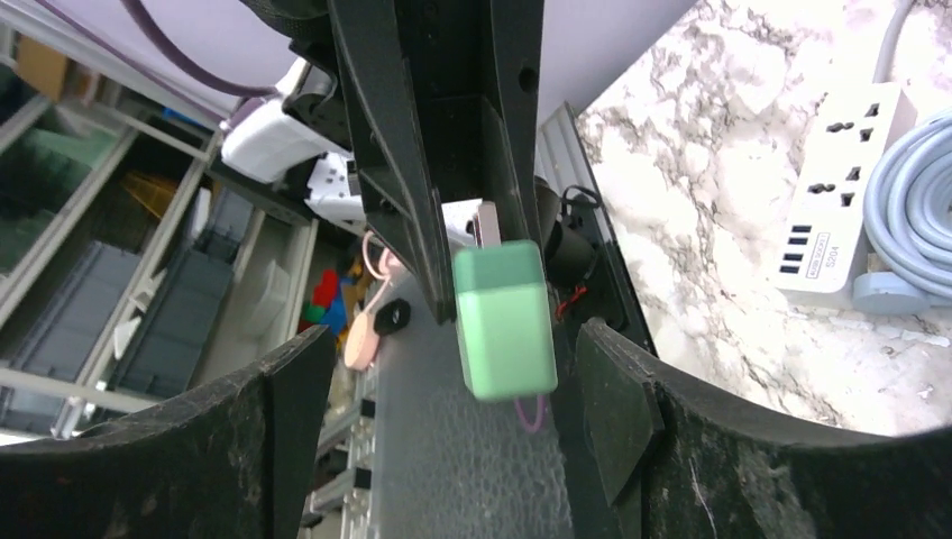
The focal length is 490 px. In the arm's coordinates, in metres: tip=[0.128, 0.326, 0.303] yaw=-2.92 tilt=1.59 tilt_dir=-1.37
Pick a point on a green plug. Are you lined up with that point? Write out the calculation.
Green plug: pixel (505, 320)
Where the gripper would land if lowered straight down: (834, 503)
Error right in the image ~ 0.017 m, after correcting for the viewing angle (in raw pixels, the point is left of the landing spot)
Error up in the image ~ -0.003 m
Image right, in the arm's axes = (cos(yaw), sin(yaw)) = (cos(-2.92), sin(-2.92)) = (-0.976, -0.220)
Image up, in the arm's axes = (-sin(yaw), cos(yaw)) = (0.220, -0.976)
Move = error right * image right + error up * image up = 0.017 * (-0.976, -0.220) + (-0.003) * (0.220, -0.976) = (-0.017, -0.001) m
Goal = tip + move = (0.128, 0.326) + (-0.017, -0.001) = (0.111, 0.325) m
Length of the move = sqrt((-0.017)**2 + (-0.001)**2) = 0.017 m
Lined up (within 0.02 m)? 0.017 < 0.02, so yes
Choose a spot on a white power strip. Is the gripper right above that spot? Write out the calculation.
White power strip: pixel (835, 202)
Where the gripper would land if lowered straight down: (834, 503)
Error right in the image ~ 0.094 m
Error up in the image ~ 0.165 m
Image right, in the arm's axes = (cos(yaw), sin(yaw)) = (cos(-2.92), sin(-2.92)) = (-0.976, -0.220)
Image up, in the arm's axes = (-sin(yaw), cos(yaw)) = (0.220, -0.976)
Move = error right * image right + error up * image up = 0.094 * (-0.976, -0.220) + 0.165 * (0.220, -0.976) = (-0.055, -0.182) m
Goal = tip + move = (0.128, 0.326) + (-0.055, -0.182) = (0.073, 0.144) m
Length of the move = sqrt((-0.055)**2 + (-0.182)**2) = 0.190 m
Lined up (within 0.02 m)? 0.190 >= 0.02, so no
